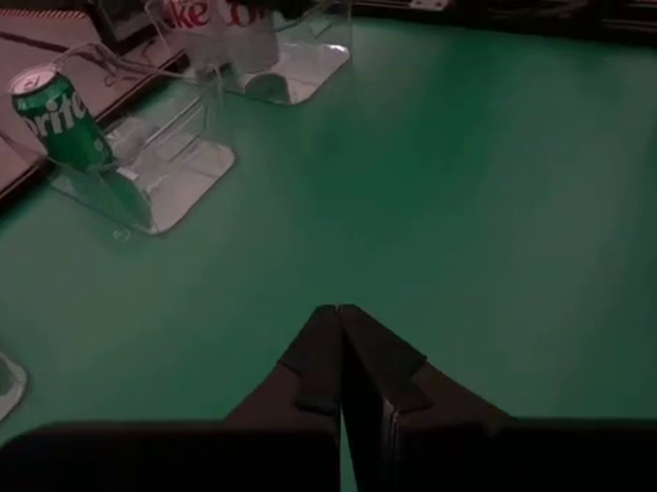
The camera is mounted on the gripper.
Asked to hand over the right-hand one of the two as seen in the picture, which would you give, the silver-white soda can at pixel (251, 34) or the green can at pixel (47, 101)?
the silver-white soda can
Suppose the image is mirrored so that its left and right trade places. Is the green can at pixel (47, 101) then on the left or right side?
right
